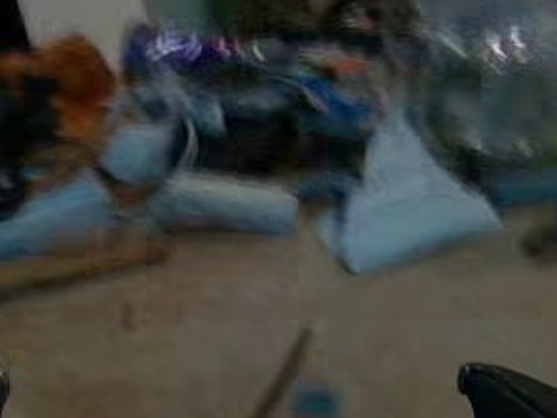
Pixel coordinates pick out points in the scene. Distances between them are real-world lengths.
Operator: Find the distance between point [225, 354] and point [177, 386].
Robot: 31 mm
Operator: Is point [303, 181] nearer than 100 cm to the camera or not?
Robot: yes
